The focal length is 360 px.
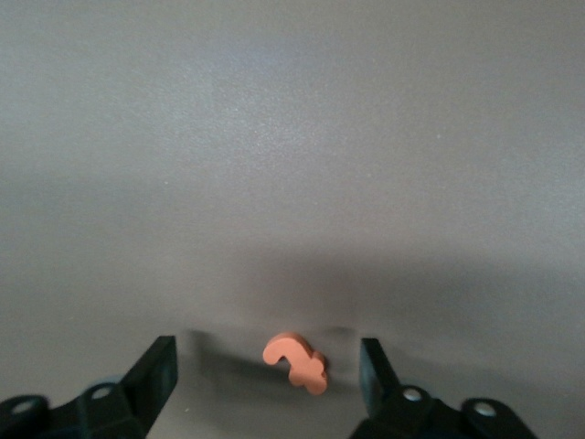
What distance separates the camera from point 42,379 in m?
0.175

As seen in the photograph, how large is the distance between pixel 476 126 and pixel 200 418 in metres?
0.183

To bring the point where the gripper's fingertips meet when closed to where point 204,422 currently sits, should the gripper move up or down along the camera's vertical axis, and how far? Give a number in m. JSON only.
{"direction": "down", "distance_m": 0.037}

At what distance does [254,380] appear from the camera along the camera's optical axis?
0.164 metres

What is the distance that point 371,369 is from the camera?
12.7cm

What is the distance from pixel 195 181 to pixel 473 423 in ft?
0.448

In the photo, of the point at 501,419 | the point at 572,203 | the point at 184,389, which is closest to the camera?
the point at 501,419

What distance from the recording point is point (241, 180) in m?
0.160

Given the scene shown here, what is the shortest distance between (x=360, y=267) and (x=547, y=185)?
0.085m

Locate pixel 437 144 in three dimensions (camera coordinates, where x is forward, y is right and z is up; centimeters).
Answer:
(15.1, 6.1, 3.2)

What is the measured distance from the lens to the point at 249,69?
6.20 inches

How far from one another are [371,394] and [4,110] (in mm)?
210

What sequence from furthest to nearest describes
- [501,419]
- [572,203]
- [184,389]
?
[184,389] > [572,203] > [501,419]

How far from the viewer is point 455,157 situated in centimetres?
15.0

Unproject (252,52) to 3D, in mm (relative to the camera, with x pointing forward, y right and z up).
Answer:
(157, -19, 75)

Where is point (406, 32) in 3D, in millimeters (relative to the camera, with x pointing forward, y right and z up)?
(150, 48, 80)

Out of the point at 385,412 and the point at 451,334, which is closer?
the point at 385,412

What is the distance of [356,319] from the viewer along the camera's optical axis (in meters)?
0.158

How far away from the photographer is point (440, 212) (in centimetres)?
15.2

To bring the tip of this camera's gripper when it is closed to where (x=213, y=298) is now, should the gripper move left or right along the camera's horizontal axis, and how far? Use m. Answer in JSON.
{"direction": "left", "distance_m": 0.027}

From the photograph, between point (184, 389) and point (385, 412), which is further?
point (184, 389)

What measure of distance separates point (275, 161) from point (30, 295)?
0.455ft

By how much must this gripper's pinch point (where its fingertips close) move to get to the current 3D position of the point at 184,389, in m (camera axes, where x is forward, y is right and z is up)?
(0.004, -0.042, -0.021)

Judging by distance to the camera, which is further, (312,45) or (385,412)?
(312,45)

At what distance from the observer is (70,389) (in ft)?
0.571

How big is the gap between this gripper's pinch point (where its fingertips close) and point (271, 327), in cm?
1.1
